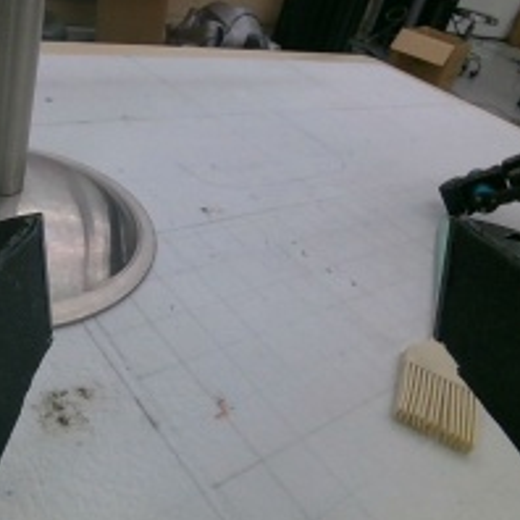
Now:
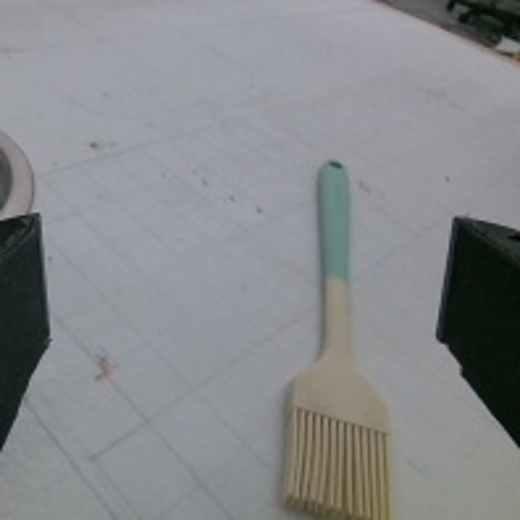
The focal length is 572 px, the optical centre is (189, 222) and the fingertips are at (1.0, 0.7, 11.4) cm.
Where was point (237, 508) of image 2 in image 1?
out of view
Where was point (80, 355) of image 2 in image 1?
[201, 395]
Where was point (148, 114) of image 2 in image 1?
[251, 186]
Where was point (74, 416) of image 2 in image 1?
[199, 446]
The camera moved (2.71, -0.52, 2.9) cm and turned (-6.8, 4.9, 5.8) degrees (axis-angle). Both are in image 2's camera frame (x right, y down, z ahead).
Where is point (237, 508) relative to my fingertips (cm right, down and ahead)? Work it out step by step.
Match in image 1: out of view, so can't triangulate
Depth ≈ 15.7 cm
Right of the camera = (x - centre x) × depth / focal length = (237 - 189) × 15.7 / 572 = 1.3 cm
Down from the camera = (y - centre y) × depth / focal length = (508 - 222) × 15.7 / 572 = 7.8 cm
Offset = (right, down, depth) - fingertips = (1.3, 7.8, 15.7) - (1.0, 0.7, 11.4) = (0.3, 7.1, 4.3) cm
Between the fingers? no
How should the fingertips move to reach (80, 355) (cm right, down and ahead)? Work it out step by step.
Match in image 1: (201, 395)
Lens distortion: small
Corrected for the turn = (201, 395) rotated by (6.8, -4.9, -5.8) degrees = (166, 324)
Parallax in x = 166 - 80 = 86 px
Pixels from centre = 166 - 189 = -23 px
Depth = (focal length × move right - pixels from centre × move ahead) / parallax = (572 × 2.71 - (-23) × 2.9) / 86 = (1550.12 - (-66.7)) / 86 = 1616.82 / 86 = 18.8 cm
Right of the camera = (x - centre x) × depth / focal length = (80 - 189) × 18.8 / 572 = -3.6 cm
Down from the camera = (y - centre y) × depth / focal length = (355 - 222) × 18.8 / 572 = 4.4 cm
Offset = (right, down, depth) - fingertips = (-3.6, 4.4, 18.8) - (1.0, 0.7, 11.4) = (-4.6, 3.7, 7.4) cm
Between the fingers? no
